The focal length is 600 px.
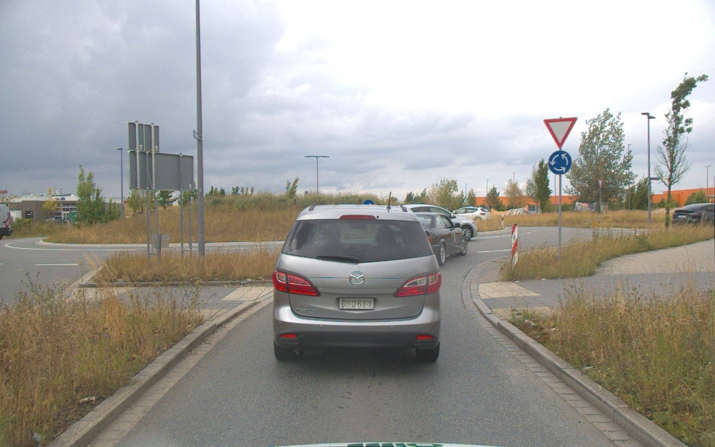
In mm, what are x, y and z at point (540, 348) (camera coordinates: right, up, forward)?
(1911, -1325, 6492)

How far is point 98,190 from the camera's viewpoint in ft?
208

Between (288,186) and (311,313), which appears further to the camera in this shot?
(288,186)

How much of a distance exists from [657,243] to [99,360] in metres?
18.7

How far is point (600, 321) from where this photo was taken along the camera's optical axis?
6.10 meters

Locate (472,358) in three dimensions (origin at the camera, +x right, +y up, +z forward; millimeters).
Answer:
(1179, -1426, 6483)

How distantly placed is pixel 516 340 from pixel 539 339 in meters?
0.33

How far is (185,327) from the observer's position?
276 inches

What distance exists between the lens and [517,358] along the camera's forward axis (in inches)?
256

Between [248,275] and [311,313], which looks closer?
[311,313]

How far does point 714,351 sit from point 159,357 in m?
4.88

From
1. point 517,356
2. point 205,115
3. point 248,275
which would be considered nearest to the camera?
point 517,356

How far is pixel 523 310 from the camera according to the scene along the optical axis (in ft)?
29.1

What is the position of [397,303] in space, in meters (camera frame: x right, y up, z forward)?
(0.32, -0.75, 5.66)

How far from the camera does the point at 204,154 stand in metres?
14.3

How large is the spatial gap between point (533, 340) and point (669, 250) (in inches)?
538

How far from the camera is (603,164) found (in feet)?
202

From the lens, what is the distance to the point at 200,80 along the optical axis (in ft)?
46.1

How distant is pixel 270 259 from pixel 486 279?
5.14 meters

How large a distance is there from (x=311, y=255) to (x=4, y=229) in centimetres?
4488

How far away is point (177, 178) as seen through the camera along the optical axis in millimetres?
15508

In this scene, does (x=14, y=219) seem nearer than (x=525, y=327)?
No

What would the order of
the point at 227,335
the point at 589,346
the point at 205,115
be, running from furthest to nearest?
the point at 205,115 > the point at 227,335 > the point at 589,346
